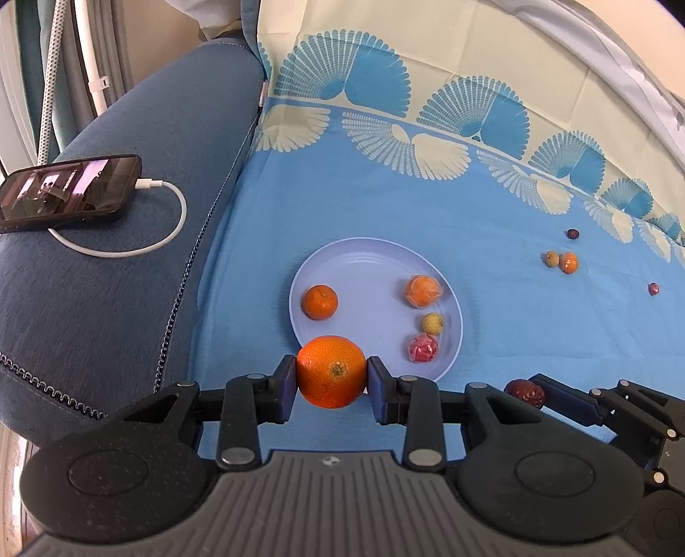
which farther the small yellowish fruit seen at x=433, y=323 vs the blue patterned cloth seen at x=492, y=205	blue patterned cloth
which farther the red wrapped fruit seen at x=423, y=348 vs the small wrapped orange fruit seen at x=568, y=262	small wrapped orange fruit
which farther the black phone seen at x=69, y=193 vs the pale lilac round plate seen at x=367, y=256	pale lilac round plate
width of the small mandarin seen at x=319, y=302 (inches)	1.6
